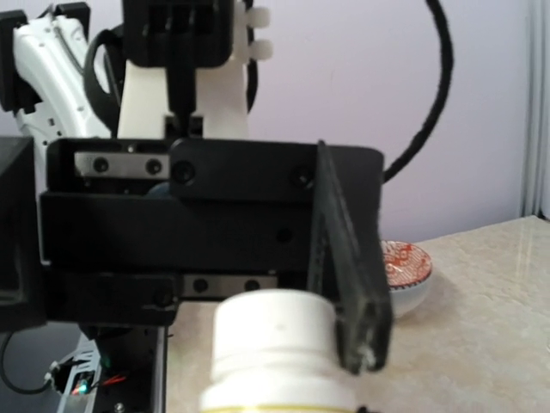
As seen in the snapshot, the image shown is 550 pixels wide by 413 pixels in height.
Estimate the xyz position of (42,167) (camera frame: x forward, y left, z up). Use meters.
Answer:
(0.443, 0.248, 0.043)

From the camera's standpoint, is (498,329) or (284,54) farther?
(284,54)

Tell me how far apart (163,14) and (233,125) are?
0.050m

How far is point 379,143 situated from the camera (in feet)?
2.421

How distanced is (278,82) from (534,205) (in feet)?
1.930

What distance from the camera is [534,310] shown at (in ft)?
1.736

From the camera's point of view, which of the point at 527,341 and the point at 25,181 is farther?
the point at 527,341

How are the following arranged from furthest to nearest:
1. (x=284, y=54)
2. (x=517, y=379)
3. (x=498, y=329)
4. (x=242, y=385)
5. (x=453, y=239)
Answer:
(x=453, y=239) > (x=284, y=54) > (x=498, y=329) > (x=517, y=379) > (x=242, y=385)

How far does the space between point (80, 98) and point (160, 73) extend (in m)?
0.186

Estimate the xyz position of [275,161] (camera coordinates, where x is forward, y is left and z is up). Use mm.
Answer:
(143, -2, 15)

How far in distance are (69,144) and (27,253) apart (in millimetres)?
43

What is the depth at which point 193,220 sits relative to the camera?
14.8 cm

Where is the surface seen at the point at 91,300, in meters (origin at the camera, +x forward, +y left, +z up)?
(0.146, 0.063, -0.033)

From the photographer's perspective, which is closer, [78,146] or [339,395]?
[339,395]

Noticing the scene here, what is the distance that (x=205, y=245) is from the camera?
151 millimetres

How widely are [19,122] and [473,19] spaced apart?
0.719 meters

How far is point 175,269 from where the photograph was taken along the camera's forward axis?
153 millimetres

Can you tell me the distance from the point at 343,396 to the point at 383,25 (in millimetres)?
697

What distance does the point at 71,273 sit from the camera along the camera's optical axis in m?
0.144

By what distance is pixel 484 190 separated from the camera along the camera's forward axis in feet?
2.674

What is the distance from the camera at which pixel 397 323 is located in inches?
21.96

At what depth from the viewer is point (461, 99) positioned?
2.430 ft

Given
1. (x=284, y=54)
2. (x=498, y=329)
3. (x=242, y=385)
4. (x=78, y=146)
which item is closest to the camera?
(x=242, y=385)
